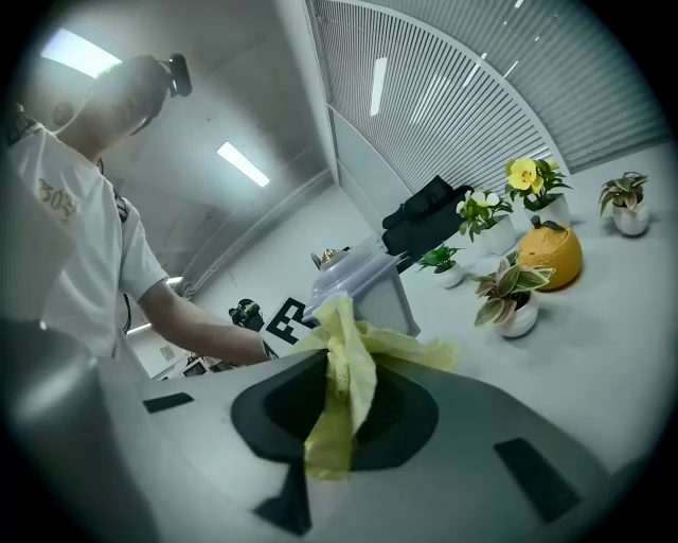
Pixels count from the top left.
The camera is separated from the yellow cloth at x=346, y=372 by 0.3 ft.
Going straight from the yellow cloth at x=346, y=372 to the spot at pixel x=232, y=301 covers 15.9 ft.
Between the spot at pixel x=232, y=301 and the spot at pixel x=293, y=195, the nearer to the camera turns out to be the spot at pixel x=293, y=195.
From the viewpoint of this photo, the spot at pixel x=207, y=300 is 13.0 ft away.
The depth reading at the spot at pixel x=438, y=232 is 2.8 ft.
